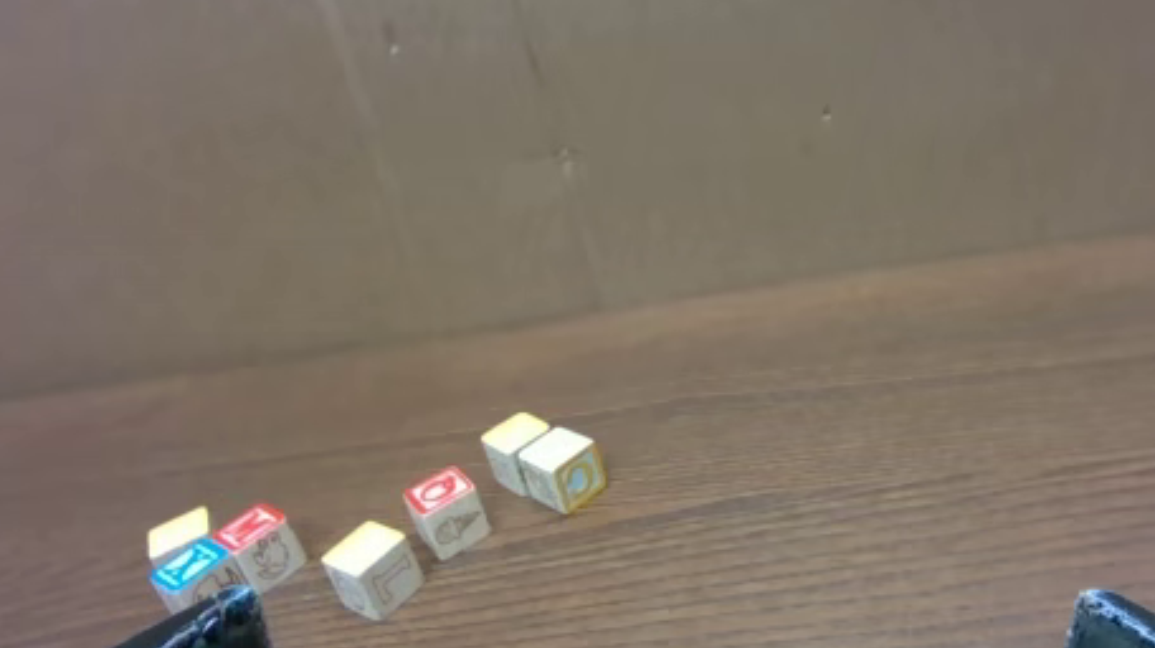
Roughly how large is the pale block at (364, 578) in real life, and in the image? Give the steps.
Actual size ≈ 4.1 cm
Opposite edges: (339, 599), (408, 543)
Apparent size = √((408 - 339)² + (599 - 543)²) = 89 px
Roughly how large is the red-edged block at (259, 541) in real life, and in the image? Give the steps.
Actual size ≈ 4.0 cm
Opposite edges: (240, 516), (287, 576)
Apparent size = √((287 - 240)² + (576 - 516)²) = 76 px
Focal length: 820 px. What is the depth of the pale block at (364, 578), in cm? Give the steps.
Depth = focal length × actual size / apparent size = 820 × 4.1 / 89 = 37.8 cm
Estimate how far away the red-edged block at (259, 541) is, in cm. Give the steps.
Depth = focal length × actual size / apparent size = 820 × 4.0 / 76 = 43.2 cm
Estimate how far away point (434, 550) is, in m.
0.41
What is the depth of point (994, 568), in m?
0.33
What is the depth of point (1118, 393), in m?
0.42
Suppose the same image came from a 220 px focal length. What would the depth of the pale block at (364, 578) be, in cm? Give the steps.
Depth = focal length × actual size / apparent size = 220 × 4.1 / 89 = 10.1 cm
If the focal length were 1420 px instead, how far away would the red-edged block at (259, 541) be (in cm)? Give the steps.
Depth = focal length × actual size / apparent size = 1420 × 4.0 / 76 = 74.7 cm
